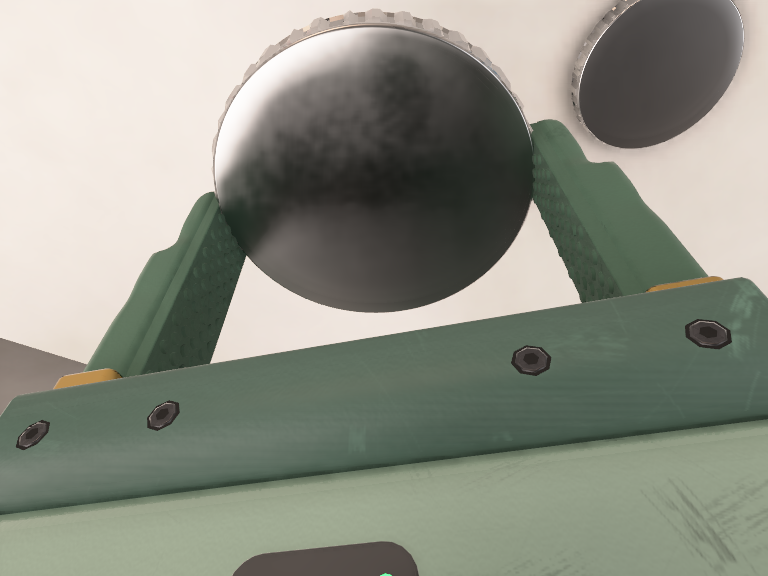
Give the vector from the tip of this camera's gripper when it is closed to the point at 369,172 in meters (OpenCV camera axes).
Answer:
(-0.002, 0.000, -0.016)

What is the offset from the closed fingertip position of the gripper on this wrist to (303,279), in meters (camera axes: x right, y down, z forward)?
(-0.024, 0.029, 0.009)

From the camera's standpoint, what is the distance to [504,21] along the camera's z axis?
270 mm

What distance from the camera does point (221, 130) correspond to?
12.5cm

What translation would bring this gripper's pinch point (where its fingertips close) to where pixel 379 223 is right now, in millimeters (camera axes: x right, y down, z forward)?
(1, 12, -5)

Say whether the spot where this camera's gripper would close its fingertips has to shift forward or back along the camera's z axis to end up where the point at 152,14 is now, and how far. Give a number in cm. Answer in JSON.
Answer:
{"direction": "forward", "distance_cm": 11.3}

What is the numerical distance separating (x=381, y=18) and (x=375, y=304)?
0.288 ft

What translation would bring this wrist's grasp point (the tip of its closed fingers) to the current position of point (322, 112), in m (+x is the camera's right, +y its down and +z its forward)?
(-0.014, -0.013, -0.027)

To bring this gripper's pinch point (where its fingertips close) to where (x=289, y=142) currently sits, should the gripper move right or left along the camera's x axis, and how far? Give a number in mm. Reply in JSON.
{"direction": "left", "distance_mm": 23}

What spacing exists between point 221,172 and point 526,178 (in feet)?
0.280

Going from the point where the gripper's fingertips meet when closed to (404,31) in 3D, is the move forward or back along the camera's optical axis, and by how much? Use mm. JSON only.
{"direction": "back", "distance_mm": 39}

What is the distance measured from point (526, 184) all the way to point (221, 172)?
86 millimetres

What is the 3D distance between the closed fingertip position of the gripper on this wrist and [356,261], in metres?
0.025

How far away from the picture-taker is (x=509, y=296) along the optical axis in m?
0.409

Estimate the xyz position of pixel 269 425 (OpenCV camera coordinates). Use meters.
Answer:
(-0.015, 0.018, 0.061)

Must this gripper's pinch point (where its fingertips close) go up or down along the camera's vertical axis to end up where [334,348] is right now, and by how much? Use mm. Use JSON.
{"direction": "down", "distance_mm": 41}

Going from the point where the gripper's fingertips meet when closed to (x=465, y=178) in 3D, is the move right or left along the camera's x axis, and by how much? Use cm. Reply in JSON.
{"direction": "right", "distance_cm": 2.5}

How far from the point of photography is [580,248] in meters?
0.101

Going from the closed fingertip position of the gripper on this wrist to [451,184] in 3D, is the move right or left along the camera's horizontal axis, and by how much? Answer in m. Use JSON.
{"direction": "right", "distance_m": 0.021}

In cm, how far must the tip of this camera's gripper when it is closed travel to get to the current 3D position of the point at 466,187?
2.9
